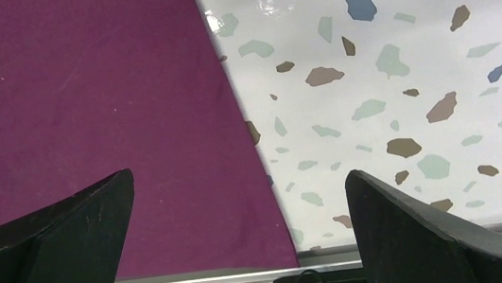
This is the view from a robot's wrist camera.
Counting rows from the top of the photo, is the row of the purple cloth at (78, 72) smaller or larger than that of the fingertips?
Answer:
smaller
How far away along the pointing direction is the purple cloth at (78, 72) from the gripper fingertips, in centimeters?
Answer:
9.5
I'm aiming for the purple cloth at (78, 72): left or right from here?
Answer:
left
